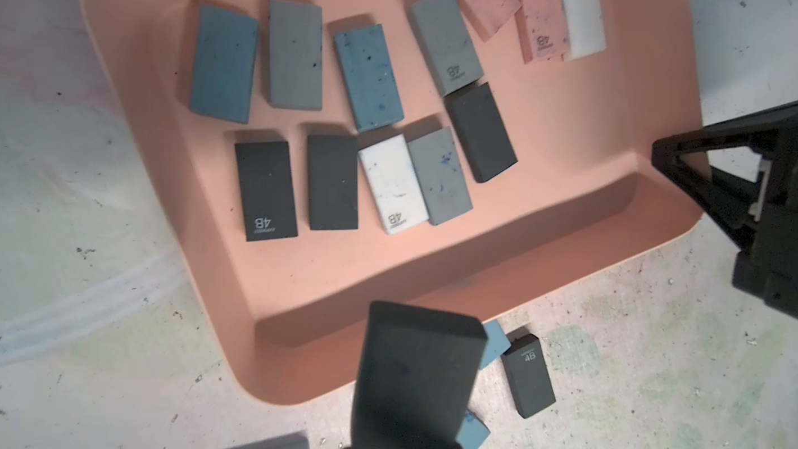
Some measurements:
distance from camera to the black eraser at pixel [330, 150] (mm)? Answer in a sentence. In camera coordinates, the black eraser at pixel [330, 150] has a depth of 191 millimetres.
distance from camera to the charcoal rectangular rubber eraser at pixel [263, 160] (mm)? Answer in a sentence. In camera coordinates, the charcoal rectangular rubber eraser at pixel [263, 160] has a depth of 183 millimetres.
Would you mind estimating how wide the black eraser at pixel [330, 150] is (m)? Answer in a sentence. Edge to edge, the black eraser at pixel [330, 150] spans 0.024 metres.
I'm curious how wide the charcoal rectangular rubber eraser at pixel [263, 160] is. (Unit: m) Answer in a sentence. The charcoal rectangular rubber eraser at pixel [263, 160] measures 0.024 metres across.
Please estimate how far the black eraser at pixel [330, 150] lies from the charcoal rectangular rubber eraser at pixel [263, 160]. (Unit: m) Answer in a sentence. In the real scene, the black eraser at pixel [330, 150] and the charcoal rectangular rubber eraser at pixel [263, 160] are separated by 0.033 metres, point to point.
